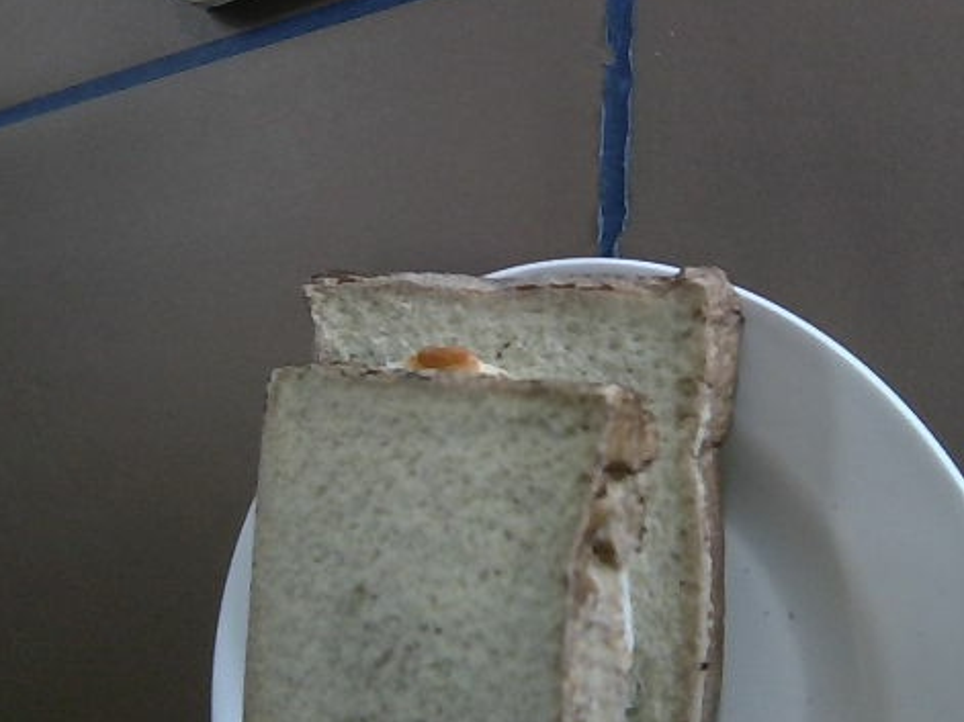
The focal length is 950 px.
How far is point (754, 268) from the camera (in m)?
0.241
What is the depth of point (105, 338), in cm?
37.2
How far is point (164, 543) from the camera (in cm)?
32.7
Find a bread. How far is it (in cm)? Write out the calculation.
Location: (449, 520)
Opposite edges: (254, 582), (626, 609)
Apparent size = √((626 - 254)² + (609 - 582)²) = 373 px
True size ≈ 6.3 cm
Depth = focal length × true size / apparent size = 950 × 6.3 / 373 = 16.0 cm
